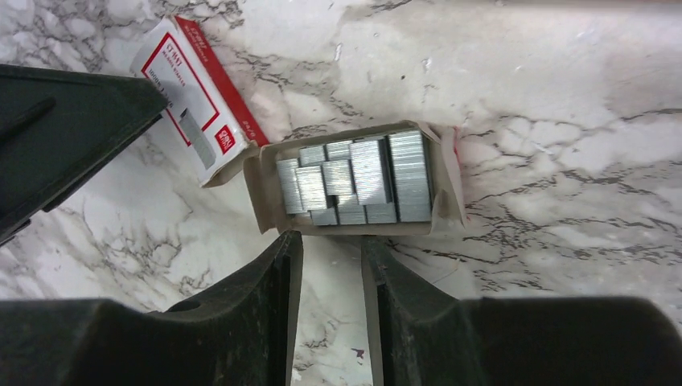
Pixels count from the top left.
* **which farther the spot at pixel (196, 237) or the spot at pixel (394, 248):** The spot at pixel (196, 237).
* **the spot at pixel (424, 85) range from camera:** 127 millimetres.
* **the spot at pixel (260, 219) vs the spot at pixel (560, 221) farther:** The spot at pixel (260, 219).
* **the spot at pixel (472, 176) camera distance:** 128 millimetres.
* **estimated depth of the spot at pixel (267, 161):** 156 millimetres.
* **the spot at pixel (196, 237) → the spot at pixel (560, 221) length:** 178 millimetres.
